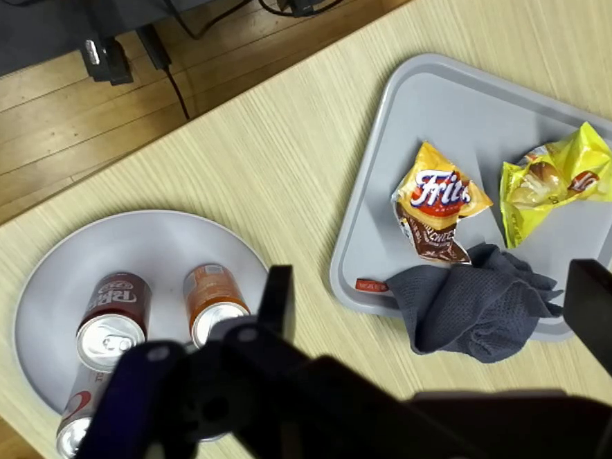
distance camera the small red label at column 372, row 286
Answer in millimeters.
617
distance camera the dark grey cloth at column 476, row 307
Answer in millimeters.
585
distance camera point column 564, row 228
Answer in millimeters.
674
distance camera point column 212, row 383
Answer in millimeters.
114
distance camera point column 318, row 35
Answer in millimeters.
1329
